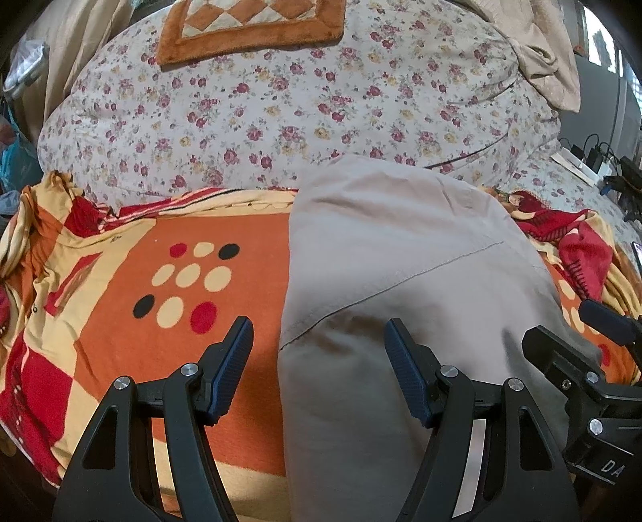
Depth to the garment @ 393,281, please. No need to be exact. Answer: ~147 mm
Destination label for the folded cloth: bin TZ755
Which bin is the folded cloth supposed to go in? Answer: Bin TZ755
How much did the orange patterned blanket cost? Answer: Can't tell from the photo.
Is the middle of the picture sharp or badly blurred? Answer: Fairly sharp
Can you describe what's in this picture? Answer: Black gripper jaws reach over a bed with a small-flowered sheet, a colorful orange, red and yellow blanket, and a plain grey-beige piece of cloth lying on top.
